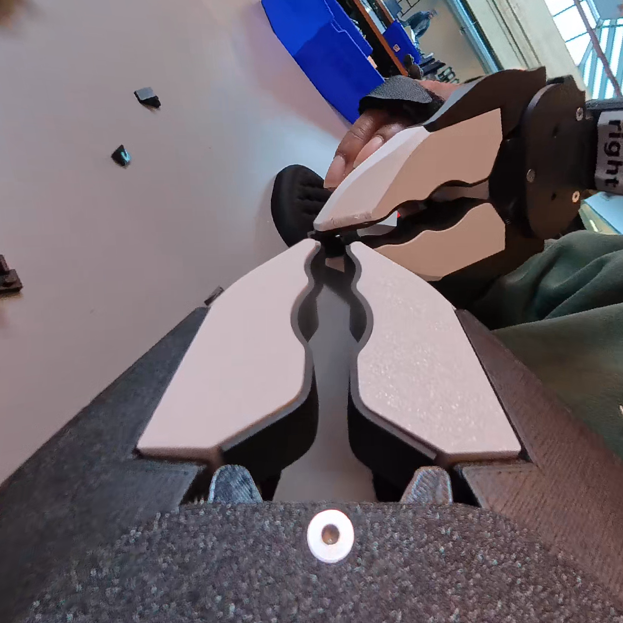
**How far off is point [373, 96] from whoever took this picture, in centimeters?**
16.3

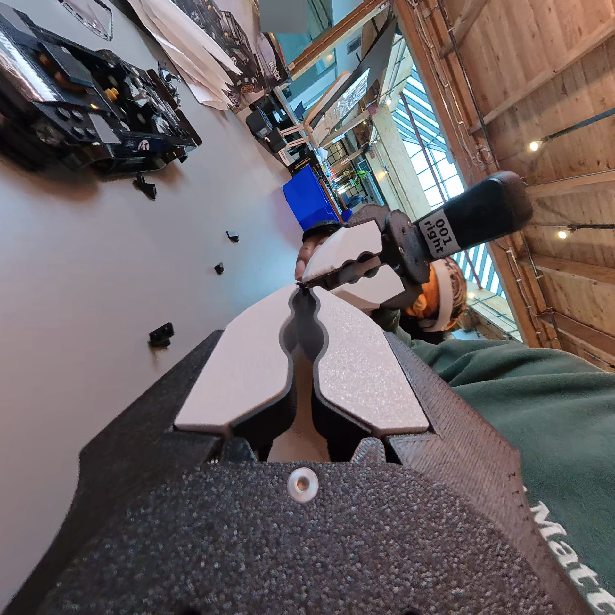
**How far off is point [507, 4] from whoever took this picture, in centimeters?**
289.0

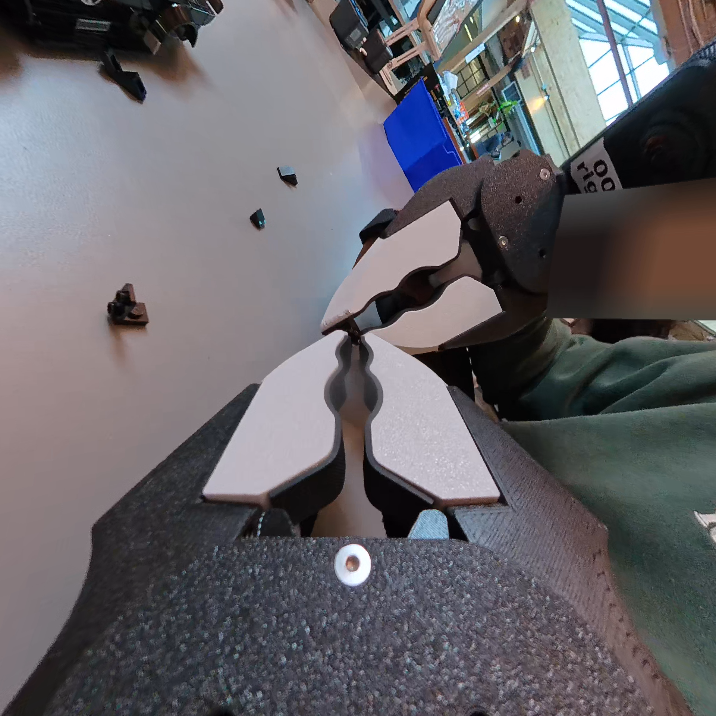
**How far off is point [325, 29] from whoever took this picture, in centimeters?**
50.1

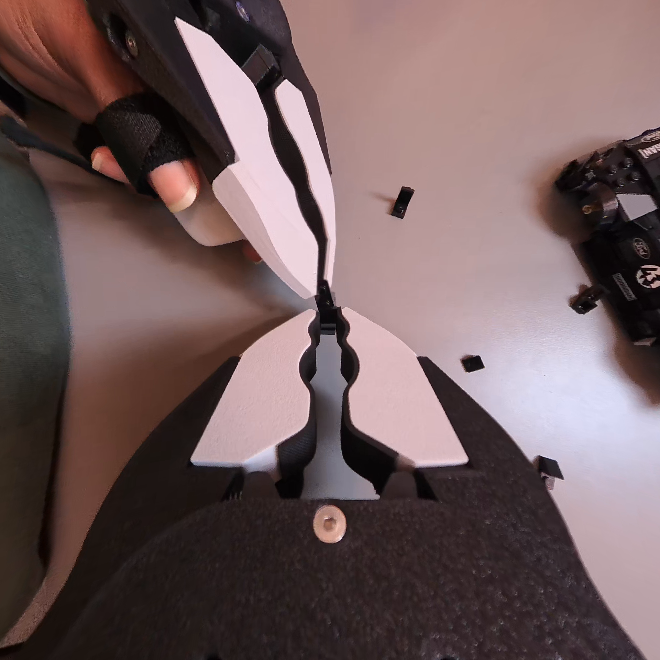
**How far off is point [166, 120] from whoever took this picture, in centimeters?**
9.1

